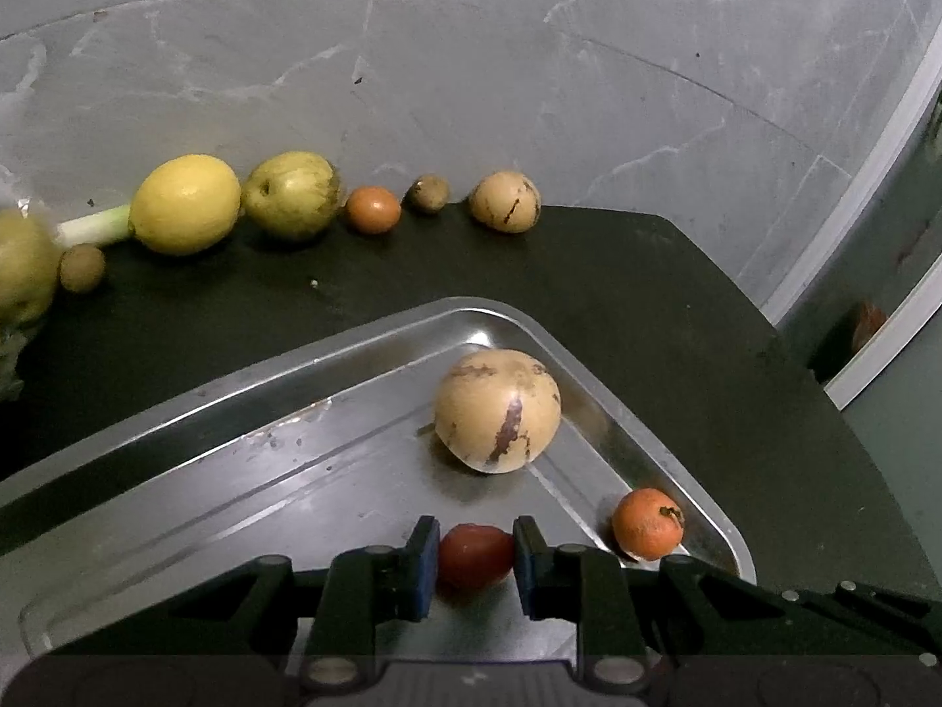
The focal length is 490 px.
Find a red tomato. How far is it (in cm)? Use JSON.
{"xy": [475, 555], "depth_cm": 15.4}
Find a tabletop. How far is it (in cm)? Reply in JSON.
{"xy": [669, 297], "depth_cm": 34.3}
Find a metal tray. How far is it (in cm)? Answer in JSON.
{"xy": [143, 416], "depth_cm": 15.4}
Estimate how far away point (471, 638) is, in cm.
16.1
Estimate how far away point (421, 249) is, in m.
0.29
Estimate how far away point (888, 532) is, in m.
0.27
